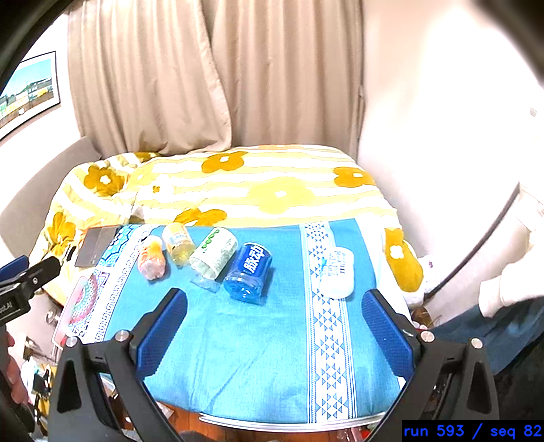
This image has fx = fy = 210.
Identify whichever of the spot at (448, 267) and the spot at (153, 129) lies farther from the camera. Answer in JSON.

{"estimate": "spot at (153, 129)"}

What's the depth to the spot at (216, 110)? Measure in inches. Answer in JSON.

{"estimate_in": 43.4}

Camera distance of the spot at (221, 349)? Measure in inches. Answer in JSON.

{"estimate_in": 11.3}

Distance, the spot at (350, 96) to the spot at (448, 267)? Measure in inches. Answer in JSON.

{"estimate_in": 48.6}

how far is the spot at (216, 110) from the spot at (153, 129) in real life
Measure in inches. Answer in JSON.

{"estimate_in": 23.7}

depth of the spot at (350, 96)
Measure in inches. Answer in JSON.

{"estimate_in": 45.7}

